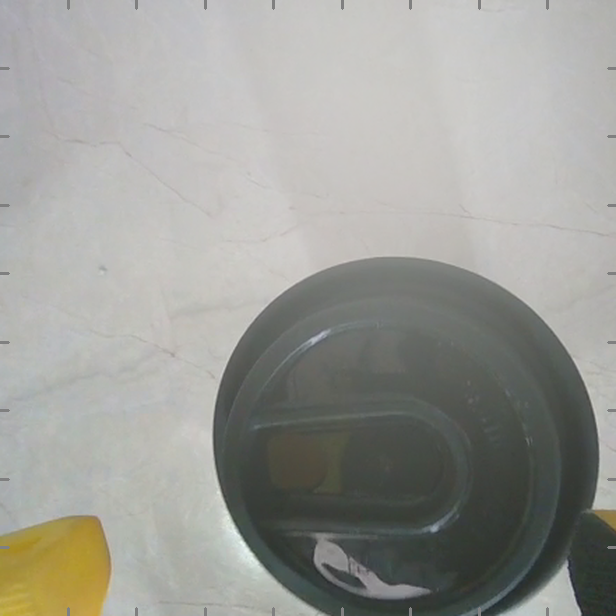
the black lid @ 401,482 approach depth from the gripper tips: 0.02 m.
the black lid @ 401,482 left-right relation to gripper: Right.
